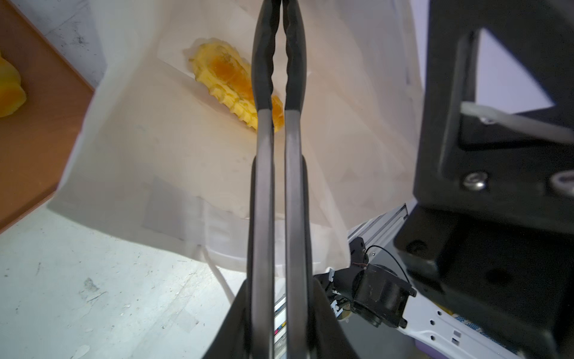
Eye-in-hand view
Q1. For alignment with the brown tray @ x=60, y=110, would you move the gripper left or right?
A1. Going by the photo, left.

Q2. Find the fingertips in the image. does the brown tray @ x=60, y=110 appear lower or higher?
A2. In the image, the brown tray @ x=60, y=110 appears higher than the fingertips.

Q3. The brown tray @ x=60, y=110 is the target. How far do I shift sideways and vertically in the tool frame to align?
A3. Move 24.8 cm to the left and 4.8 cm up.

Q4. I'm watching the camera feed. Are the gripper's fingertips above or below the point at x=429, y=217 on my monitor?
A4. The gripper's fingertips appear below the point at x=429, y=217 in the photo.

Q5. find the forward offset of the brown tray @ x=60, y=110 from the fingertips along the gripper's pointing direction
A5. It's 17.8 cm.

